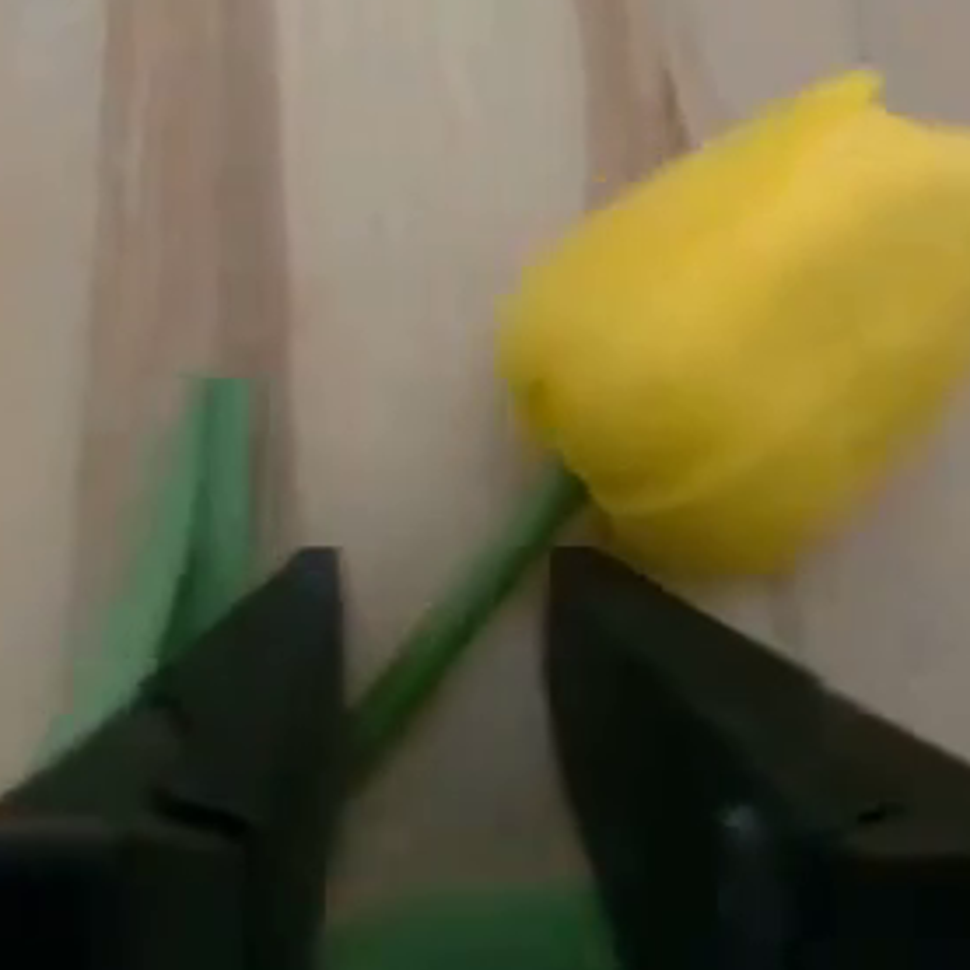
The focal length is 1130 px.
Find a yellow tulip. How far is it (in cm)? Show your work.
Location: (751, 323)
Endpoints: (665, 167), (903, 452)
Size in the image = √((903 − 665)² + (452 − 167)²) = 371 px
Physical size ≈ 2.8 cm
Depth = focal length × physical size ÷ size in the image = 1130 × 2.8 ÷ 371 = 8.5 cm
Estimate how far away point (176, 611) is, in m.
0.10
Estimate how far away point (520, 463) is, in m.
0.10
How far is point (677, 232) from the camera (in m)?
0.08
